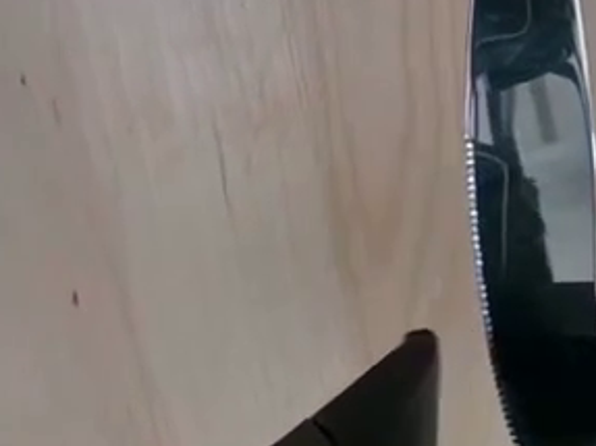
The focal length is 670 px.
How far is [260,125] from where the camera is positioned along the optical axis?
146mm

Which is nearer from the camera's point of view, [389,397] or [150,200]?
[389,397]

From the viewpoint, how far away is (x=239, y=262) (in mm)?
151

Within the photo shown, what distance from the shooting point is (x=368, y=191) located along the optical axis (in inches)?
5.66

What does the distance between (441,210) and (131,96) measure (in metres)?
0.069

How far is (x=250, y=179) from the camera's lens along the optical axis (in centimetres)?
14.8

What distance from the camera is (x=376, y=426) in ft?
0.233

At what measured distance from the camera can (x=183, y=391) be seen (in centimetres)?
15.7

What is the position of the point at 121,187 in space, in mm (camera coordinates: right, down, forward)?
(-36, -7, 153)

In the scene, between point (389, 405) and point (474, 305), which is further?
point (474, 305)

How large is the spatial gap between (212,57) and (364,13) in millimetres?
32

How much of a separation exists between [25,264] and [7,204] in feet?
0.044

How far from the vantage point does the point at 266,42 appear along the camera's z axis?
14.3 cm

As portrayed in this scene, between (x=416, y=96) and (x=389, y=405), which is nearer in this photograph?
(x=389, y=405)

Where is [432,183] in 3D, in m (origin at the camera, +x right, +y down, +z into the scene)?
(0.029, -0.008, 0.141)

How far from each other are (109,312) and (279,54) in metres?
0.067

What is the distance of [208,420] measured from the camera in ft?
0.515
